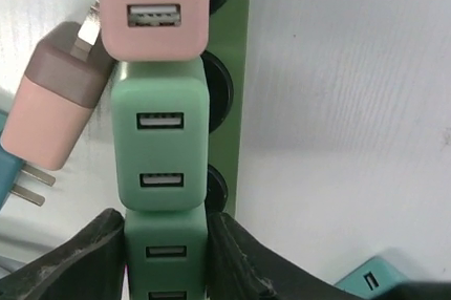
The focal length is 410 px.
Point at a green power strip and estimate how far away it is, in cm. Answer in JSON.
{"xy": [228, 45], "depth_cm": 14.7}
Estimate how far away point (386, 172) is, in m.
0.205
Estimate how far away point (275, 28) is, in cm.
17.1
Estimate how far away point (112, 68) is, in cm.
14.5
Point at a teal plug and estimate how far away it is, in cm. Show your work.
Position in the image: (159, 100)
Edges: (114, 138), (207, 133)
Apparent size = √((207 − 114)² + (138 − 133)²) = 93 px
Physical size ≈ 2.5 cm
Distance from the camera = focal length × physical size / apparent size = 410 × 2.5 / 93 = 11.0 cm
